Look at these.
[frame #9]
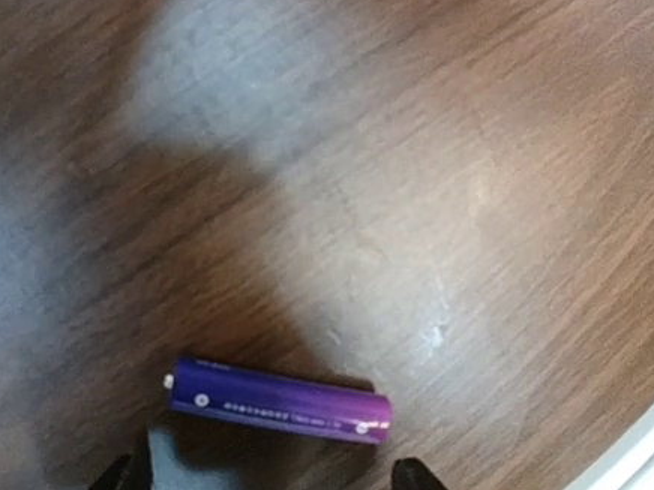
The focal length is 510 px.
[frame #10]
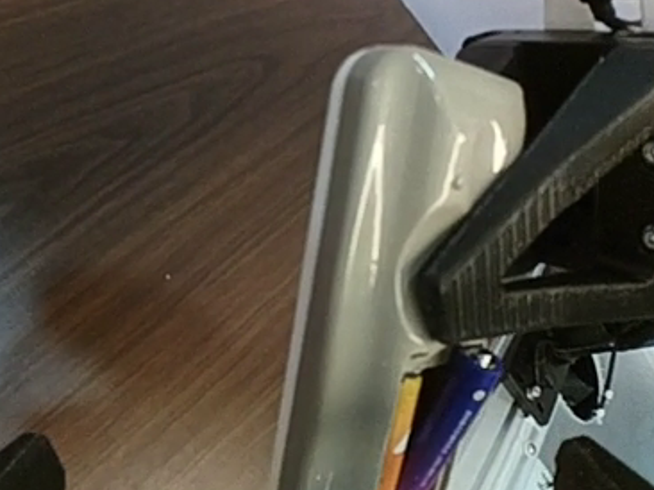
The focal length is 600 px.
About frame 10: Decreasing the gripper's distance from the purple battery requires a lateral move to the right.
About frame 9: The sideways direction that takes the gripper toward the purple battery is left.
